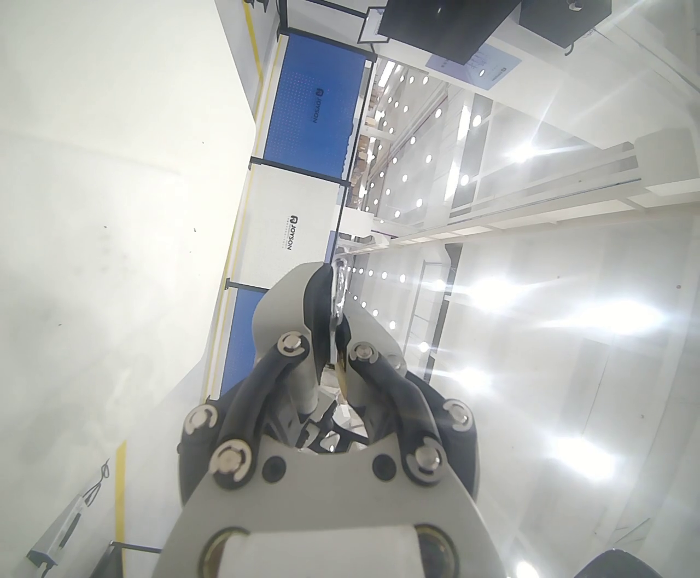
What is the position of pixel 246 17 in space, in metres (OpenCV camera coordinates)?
(-0.702, -2.064, 1.831)

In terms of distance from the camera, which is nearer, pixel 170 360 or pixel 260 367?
pixel 260 367

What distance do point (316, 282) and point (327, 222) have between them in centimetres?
308.4

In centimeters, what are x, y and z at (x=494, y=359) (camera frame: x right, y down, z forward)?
(276.6, 124.0, 459.8)

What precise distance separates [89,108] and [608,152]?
16.529 ft

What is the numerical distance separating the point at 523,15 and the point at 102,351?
3.464 metres

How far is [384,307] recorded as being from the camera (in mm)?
6603

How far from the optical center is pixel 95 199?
0.677 feet

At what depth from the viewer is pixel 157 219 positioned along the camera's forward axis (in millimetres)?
309

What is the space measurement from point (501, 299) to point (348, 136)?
3823 millimetres

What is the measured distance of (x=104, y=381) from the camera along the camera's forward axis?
0.277 metres

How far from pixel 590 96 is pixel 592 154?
1.226 m

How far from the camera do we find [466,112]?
4.466 meters

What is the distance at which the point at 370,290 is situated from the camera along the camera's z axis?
708.6 centimetres

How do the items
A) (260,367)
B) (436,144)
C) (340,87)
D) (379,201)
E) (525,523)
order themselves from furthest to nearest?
(379,201), (436,144), (525,523), (340,87), (260,367)

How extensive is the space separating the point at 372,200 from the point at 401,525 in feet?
25.542

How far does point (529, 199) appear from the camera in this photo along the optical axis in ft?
13.514

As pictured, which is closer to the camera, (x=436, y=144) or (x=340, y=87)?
(x=340, y=87)

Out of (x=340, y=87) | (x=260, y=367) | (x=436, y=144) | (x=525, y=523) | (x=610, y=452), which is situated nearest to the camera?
(x=260, y=367)

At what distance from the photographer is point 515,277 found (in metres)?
4.543

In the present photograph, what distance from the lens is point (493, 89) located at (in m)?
2.714

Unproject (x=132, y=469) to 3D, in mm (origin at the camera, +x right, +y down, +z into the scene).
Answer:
(-1379, 1196, 1625)

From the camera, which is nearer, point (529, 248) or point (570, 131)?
point (570, 131)
